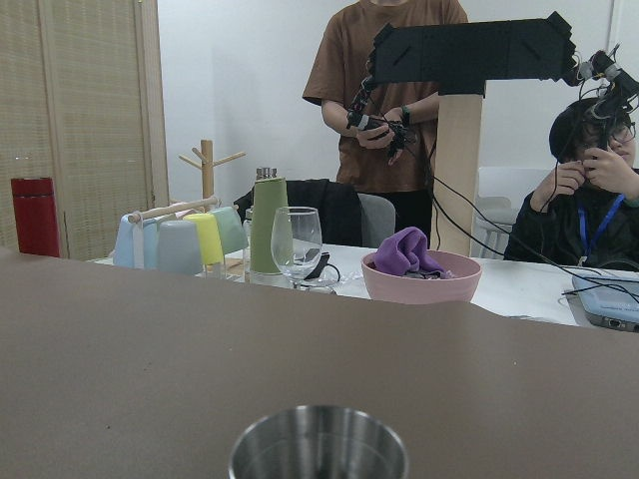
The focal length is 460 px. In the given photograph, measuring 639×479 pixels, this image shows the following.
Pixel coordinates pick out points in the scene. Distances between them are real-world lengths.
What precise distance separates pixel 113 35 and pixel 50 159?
20.96 inches

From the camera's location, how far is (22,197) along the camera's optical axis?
2.562 feet

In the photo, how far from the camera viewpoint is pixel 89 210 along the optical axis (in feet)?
5.57

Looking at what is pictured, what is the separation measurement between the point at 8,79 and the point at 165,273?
1.11 m

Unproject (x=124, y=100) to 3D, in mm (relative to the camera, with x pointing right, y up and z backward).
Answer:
(-752, 546, -1783)

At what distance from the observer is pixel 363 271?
75.0cm

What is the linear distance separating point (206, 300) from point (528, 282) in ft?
2.37

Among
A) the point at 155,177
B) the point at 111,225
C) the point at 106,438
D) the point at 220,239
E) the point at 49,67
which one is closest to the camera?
the point at 106,438

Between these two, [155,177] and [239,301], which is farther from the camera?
[155,177]

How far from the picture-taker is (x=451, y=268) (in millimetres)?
821

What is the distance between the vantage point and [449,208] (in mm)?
1092

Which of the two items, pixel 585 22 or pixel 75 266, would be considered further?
pixel 585 22

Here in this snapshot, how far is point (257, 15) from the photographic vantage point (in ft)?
8.07

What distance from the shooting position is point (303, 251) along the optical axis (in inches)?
26.20

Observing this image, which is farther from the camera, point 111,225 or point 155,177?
point 155,177

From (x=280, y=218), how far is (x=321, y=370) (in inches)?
11.86

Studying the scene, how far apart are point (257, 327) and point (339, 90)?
1293 mm

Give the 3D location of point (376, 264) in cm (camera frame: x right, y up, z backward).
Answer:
(9.4, -3.8, -76.7)

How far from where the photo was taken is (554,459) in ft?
0.96

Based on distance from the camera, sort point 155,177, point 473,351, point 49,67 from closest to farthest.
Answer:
point 473,351 → point 49,67 → point 155,177

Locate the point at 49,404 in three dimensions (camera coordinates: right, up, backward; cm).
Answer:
(-20.3, -12.2, -34.7)

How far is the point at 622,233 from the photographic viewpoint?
116.6 centimetres

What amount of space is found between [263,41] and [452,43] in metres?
1.69
